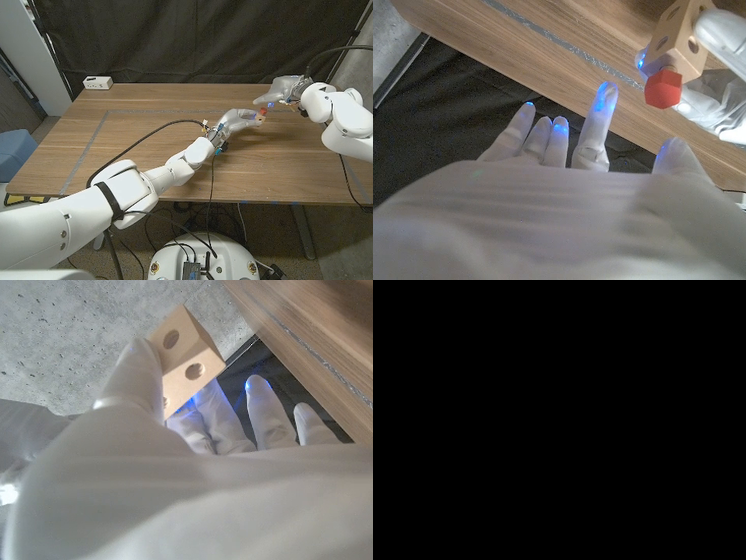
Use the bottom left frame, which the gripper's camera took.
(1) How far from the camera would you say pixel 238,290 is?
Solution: 523 mm
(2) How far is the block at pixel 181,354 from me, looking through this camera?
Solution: 127 mm
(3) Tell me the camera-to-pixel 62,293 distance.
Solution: 630 mm
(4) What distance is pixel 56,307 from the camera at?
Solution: 647 mm
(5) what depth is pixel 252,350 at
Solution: 753 mm
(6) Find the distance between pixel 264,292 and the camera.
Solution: 348 mm
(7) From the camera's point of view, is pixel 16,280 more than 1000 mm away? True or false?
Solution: false
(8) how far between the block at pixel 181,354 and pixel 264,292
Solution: 295 mm
